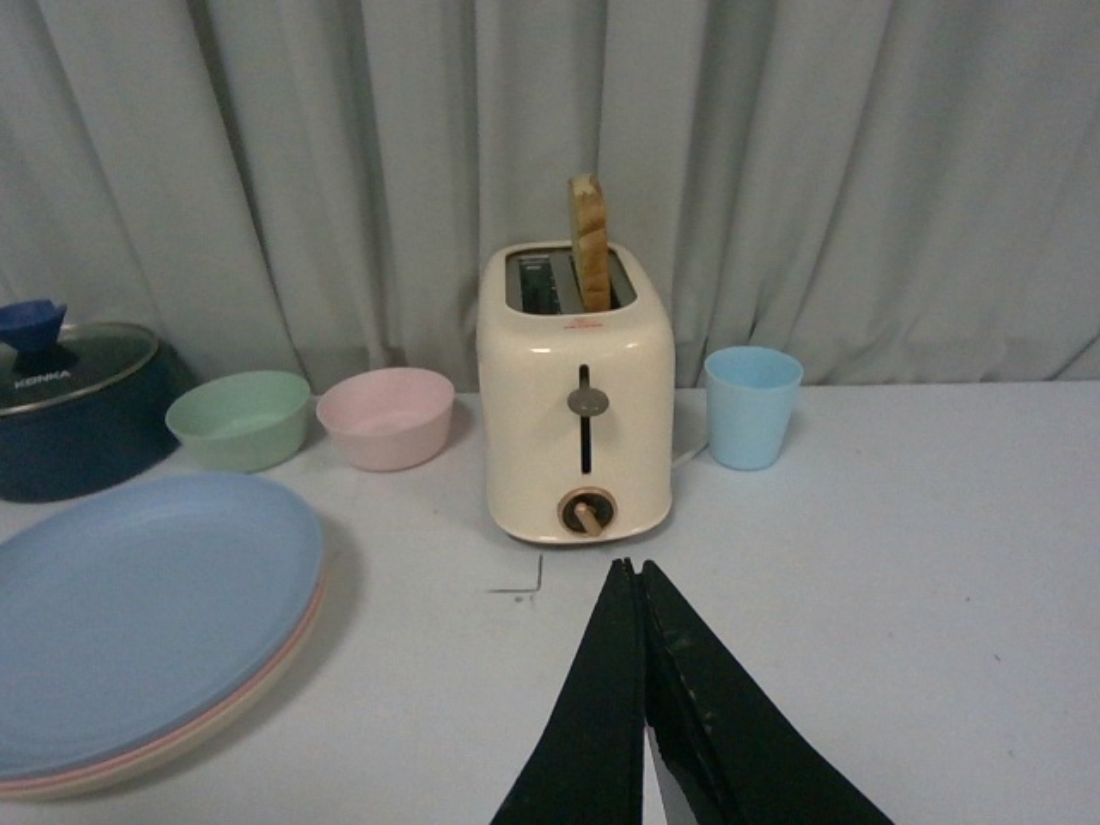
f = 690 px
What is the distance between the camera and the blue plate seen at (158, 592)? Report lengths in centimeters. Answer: About 45.3 centimeters.
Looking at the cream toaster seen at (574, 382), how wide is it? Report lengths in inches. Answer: Around 4.8 inches, I'd say.
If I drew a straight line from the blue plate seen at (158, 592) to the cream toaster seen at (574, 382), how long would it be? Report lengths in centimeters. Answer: About 31.1 centimeters.
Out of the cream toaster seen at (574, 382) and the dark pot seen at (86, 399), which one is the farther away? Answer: That would be the dark pot.
